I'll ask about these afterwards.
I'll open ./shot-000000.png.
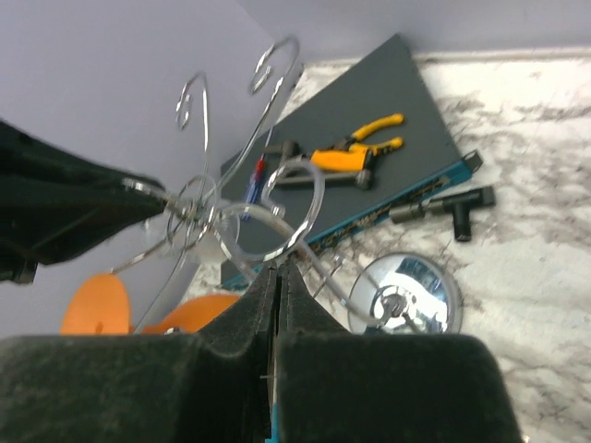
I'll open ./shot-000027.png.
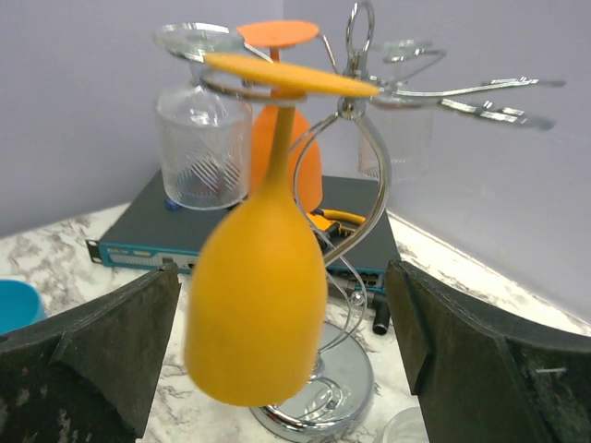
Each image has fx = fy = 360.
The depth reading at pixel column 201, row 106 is 24.0 cm.
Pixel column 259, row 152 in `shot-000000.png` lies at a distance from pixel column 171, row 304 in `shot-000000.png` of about 40.5 cm.
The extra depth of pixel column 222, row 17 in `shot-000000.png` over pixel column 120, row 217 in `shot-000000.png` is 49.4 cm.
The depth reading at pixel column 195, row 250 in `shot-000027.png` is 51.9 cm.
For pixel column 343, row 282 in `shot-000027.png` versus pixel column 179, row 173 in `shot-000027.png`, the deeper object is pixel column 343, row 282 in `shot-000027.png`.
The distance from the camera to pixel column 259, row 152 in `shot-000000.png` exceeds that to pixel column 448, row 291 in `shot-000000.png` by 30.4 cm.
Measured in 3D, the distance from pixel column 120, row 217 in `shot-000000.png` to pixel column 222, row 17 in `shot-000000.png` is 64.4 cm.
